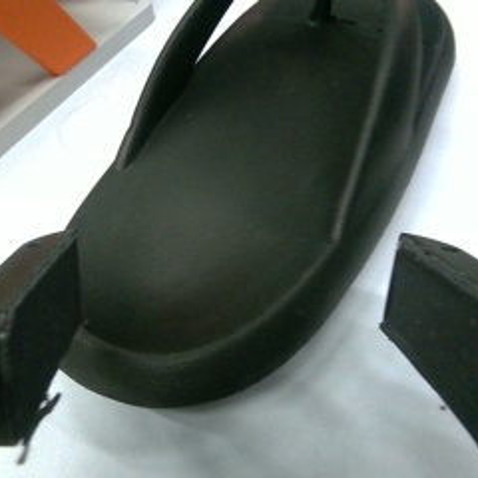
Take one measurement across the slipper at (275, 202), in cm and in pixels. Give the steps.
Physical size ≈ 9.4 cm
Edges: (132, 125), (369, 252)
Apparent size = √((369 − 132)² + (252 − 125)²) = 269 px
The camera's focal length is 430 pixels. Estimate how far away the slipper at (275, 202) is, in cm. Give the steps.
Distance from the camera = focal length × physical size ÷ apparent size = 430 × 9.4 ÷ 269 = 15.0 cm
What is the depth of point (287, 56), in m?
0.212
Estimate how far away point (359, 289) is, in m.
0.143
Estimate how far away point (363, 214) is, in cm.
12.9
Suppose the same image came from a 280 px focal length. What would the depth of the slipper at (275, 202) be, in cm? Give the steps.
Distance from the camera = focal length × physical size ÷ apparent size = 280 × 9.4 ÷ 269 = 9.8 cm
